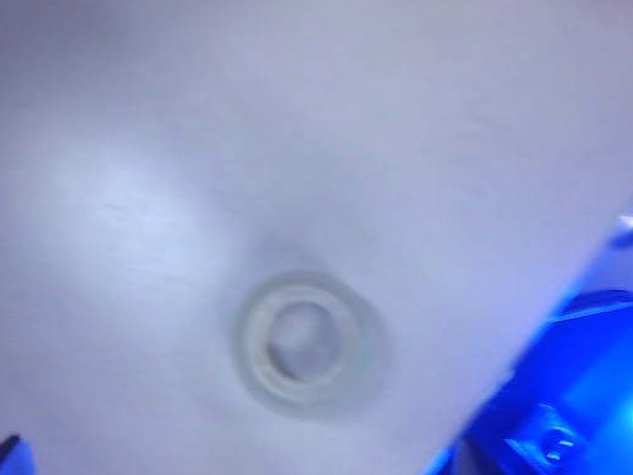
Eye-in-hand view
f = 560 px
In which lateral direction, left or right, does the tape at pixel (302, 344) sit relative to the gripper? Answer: Right.
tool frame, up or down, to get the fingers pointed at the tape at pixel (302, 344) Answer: Down.
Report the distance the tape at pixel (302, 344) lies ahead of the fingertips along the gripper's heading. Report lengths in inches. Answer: Approximately 3.4 in.
